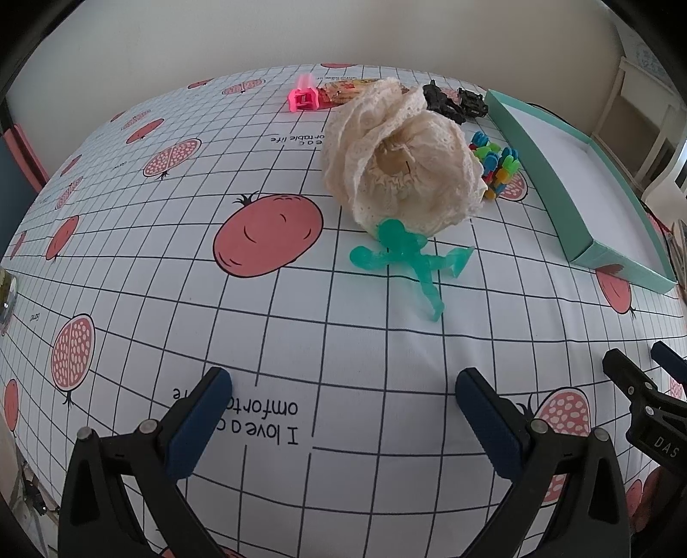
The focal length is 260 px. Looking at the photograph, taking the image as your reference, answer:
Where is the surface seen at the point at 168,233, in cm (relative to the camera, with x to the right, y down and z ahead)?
(-12.7, -4.5, 15.9)

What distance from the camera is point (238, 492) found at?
3.45 inches

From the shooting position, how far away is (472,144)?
152 mm

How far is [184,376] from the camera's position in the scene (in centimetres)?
11.4

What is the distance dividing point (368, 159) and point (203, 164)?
17.0 cm

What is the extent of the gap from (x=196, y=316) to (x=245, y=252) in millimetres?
47

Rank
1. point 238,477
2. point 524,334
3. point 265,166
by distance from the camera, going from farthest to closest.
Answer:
point 265,166
point 524,334
point 238,477

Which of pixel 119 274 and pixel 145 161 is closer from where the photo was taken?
pixel 119 274

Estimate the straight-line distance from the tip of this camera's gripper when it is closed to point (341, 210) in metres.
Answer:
0.094

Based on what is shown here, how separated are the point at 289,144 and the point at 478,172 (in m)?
0.165

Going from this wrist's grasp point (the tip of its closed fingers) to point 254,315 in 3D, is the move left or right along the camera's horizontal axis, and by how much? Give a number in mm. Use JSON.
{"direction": "left", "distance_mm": 44}

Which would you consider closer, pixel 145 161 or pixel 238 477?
pixel 238 477

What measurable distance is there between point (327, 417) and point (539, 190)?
0.824 ft

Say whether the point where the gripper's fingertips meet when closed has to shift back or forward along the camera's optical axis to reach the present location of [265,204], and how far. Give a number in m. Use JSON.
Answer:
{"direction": "forward", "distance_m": 0.036}

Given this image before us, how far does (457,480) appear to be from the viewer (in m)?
0.088

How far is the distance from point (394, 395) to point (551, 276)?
136 millimetres

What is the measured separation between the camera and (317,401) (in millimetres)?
109

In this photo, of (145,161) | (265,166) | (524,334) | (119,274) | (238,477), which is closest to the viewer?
(238,477)

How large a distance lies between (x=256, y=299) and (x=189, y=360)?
4.9 centimetres

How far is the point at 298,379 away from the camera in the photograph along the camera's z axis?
11.4cm

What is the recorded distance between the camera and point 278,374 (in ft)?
0.377

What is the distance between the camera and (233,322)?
12.7cm

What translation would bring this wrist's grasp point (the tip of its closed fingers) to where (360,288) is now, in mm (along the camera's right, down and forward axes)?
(10, -38, 5)

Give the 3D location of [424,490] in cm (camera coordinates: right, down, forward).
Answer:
(3.7, 8.6, 8.8)

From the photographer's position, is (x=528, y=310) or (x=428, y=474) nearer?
(x=428, y=474)

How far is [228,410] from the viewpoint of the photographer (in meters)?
0.106

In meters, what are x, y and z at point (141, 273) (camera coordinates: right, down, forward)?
(-0.138, -0.015, 0.143)
